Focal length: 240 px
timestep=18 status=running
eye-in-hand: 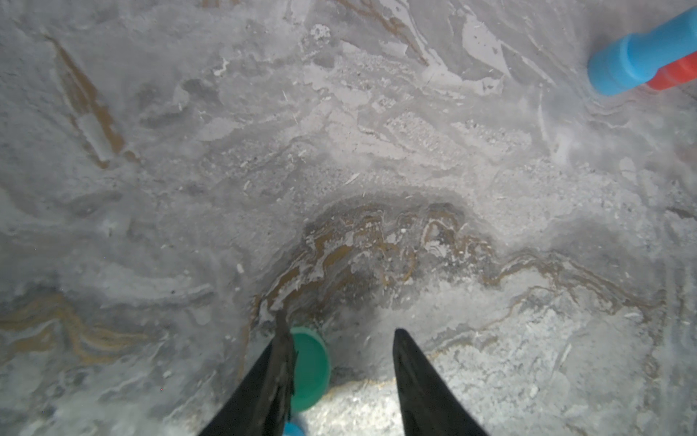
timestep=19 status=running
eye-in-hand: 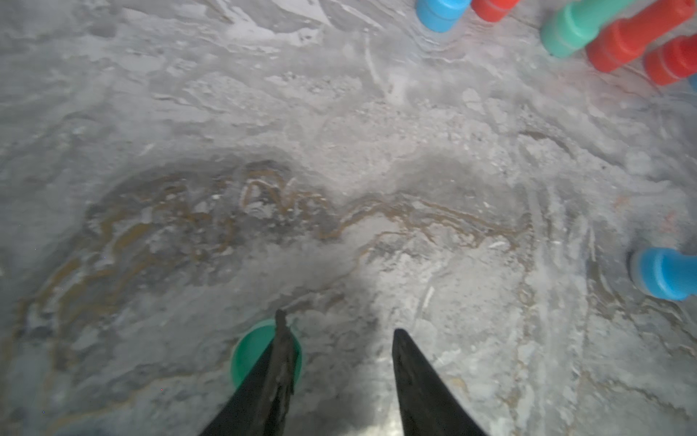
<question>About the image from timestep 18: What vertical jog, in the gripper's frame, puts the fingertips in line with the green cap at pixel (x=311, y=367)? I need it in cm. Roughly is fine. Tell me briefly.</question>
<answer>Just 1 cm down.</answer>
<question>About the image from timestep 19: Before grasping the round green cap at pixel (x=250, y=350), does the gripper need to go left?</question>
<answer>Yes.</answer>
